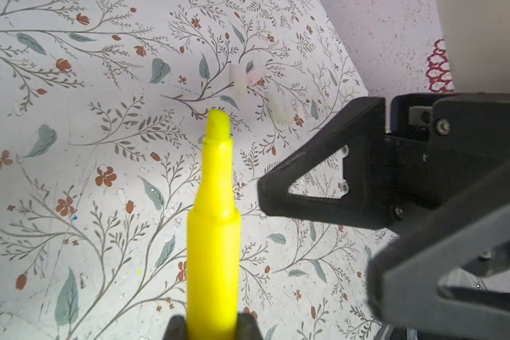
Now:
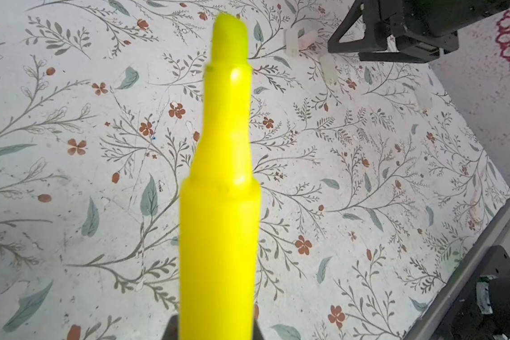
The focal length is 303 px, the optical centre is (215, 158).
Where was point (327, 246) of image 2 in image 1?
[272, 313]
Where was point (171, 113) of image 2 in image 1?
[99, 181]
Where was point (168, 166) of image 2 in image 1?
[93, 253]
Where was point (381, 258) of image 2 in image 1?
[325, 313]
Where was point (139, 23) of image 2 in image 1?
[59, 64]
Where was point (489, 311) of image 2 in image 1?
out of view
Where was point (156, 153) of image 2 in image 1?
[78, 238]
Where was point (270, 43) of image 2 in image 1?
[217, 80]
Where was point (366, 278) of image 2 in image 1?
out of view
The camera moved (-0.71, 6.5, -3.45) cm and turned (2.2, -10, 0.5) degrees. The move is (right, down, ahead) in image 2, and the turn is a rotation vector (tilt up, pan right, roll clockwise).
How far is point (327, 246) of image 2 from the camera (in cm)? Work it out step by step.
Match in image 1: (272, 313)
Lens distortion: small, but non-square pixels can throw off triangulation
Depth by eye: about 29.9 cm
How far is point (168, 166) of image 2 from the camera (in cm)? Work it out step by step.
Match in image 1: (93, 253)
Lens distortion: small, but non-square pixels can throw off triangulation
Depth by eye: about 25.6 cm
